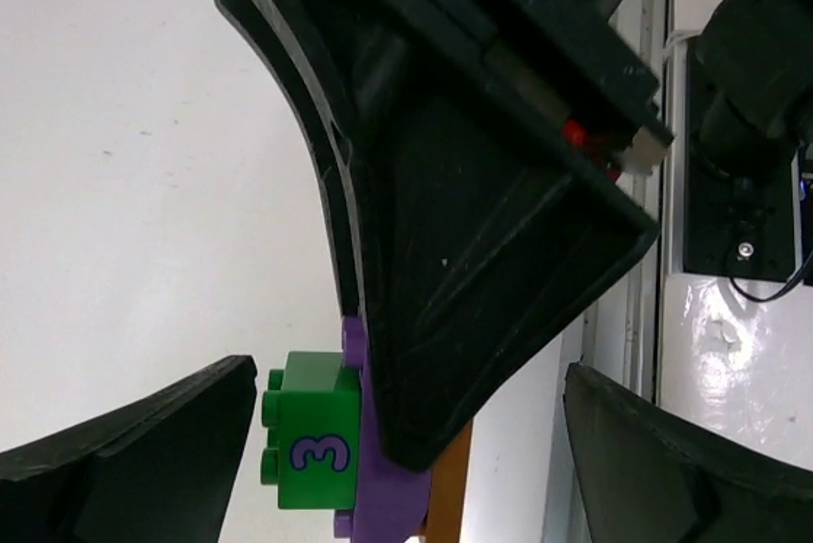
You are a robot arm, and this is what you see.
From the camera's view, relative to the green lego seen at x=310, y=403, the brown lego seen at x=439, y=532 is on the right.
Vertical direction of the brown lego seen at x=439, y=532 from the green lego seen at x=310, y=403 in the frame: down
